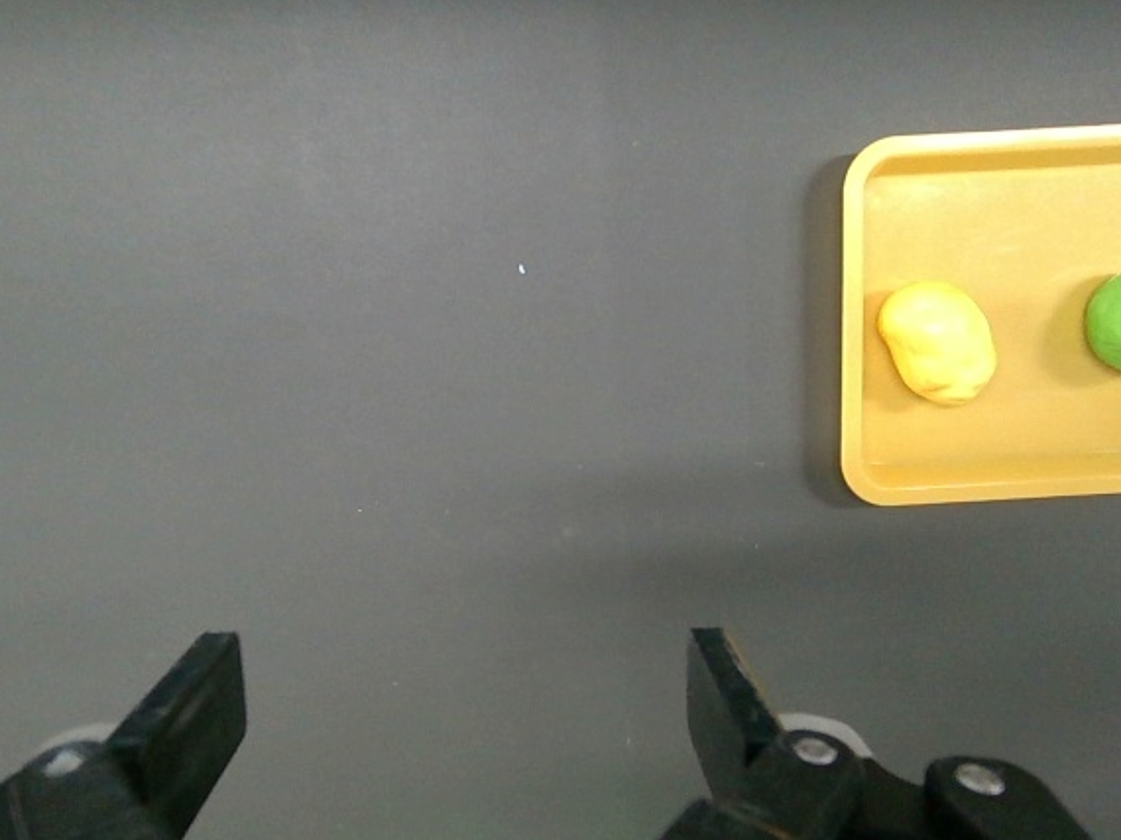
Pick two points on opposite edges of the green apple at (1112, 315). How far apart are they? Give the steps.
Real size: about 6.3 cm
Endpoints: (1112, 278), (1112, 366)
Size in the image = 366 - 278 = 88 px
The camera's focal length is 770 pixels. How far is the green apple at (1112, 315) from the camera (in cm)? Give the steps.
Distance from the camera = focal length * real size / size in the image = 770 * 6.3 / 88 = 55.1 cm
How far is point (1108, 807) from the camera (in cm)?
61.0
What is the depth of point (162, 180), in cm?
54.4
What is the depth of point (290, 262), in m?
0.552
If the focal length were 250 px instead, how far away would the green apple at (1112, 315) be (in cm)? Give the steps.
Distance from the camera = focal length * real size / size in the image = 250 * 6.3 / 88 = 17.9 cm
